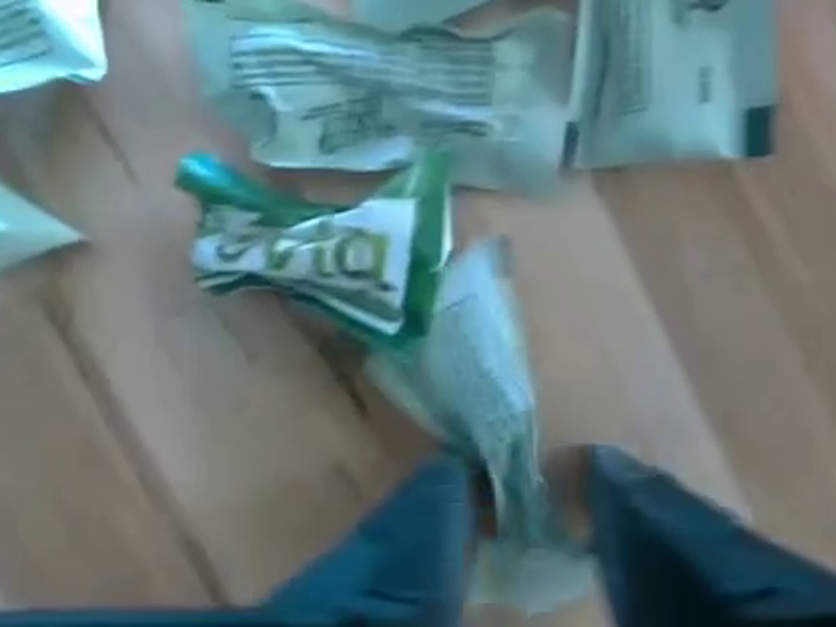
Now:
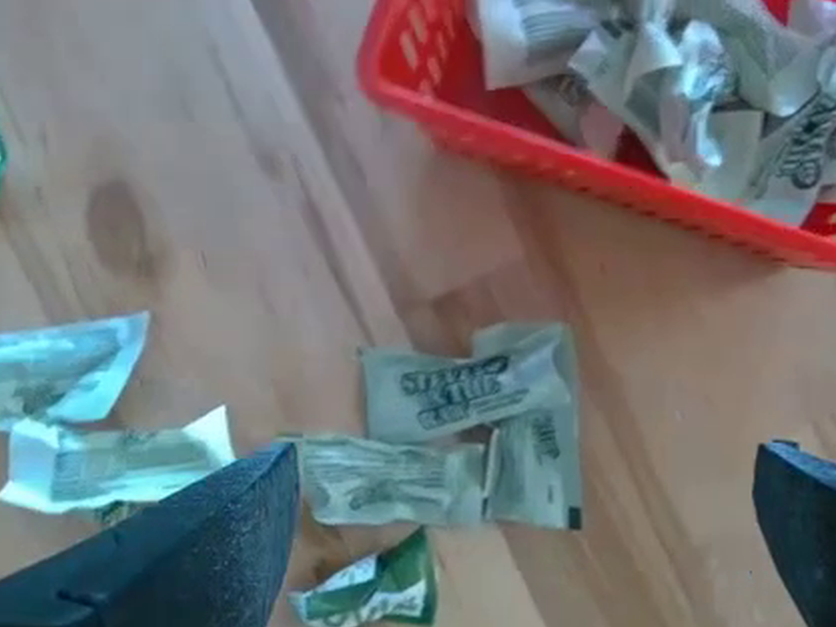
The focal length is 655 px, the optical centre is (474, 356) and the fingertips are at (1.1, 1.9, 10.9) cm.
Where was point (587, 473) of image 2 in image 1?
[783, 41]
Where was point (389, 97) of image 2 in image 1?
out of view
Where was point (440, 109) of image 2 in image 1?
out of view
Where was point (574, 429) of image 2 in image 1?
out of view
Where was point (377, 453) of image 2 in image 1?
[363, 35]
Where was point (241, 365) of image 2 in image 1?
out of view
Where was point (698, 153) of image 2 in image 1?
out of view
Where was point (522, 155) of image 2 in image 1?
out of view
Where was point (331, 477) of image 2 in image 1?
[277, 76]
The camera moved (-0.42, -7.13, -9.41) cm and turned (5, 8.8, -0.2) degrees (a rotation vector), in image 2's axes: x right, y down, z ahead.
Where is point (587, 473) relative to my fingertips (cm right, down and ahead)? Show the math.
In image 1: (783, 41)
Lens distortion: small
With the camera's turn undone = (783, 41) rotated by (-5, -8.8, 0.2) degrees = (660, 125)
Shift in y = 125 - 473 = -348 px
Pixels from centre = 125 - 356 = -231 px
Depth = (focal length * move down - pixels from centre * move ahead) / shift = (655 * (-7.13) - (-231) * (-9.41)) / (-348) = (-4670.15 - 2173.71) / (-348) = -6843.86 / (-348) = 19.7 cm
Right of the camera = (x - centre x) * depth / focal length = (587 - 474) * 19.7 / 655 = 3.4 cm
Down from the camera = (y - centre y) * depth / focal length = (473 - 356) * 19.7 / 655 = 3.5 cm
Offset = (right, down, depth) - fingertips = (3.4, 3.5, 19.7) - (1.1, 1.9, 10.9) = (2.3, 1.6, 8.8) cm
Between the fingers? no
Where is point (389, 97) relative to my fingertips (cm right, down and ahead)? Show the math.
In image 1: out of view, so can't triangulate
Depth by eye: about 14.2 cm
Right of the camera = (x - centre x) * depth / focal length = (389 - 474) * 14.2 / 655 = -1.8 cm
Down from the camera = (y - centre y) * depth / focal length = (97 - 356) * 14.2 / 655 = -5.6 cm
Offset = (right, down, depth) - fingertips = (-1.8, -5.6, 14.2) - (1.1, 1.9, 10.9) = (-2.9, -7.5, 3.3) cm
Between the fingers? no
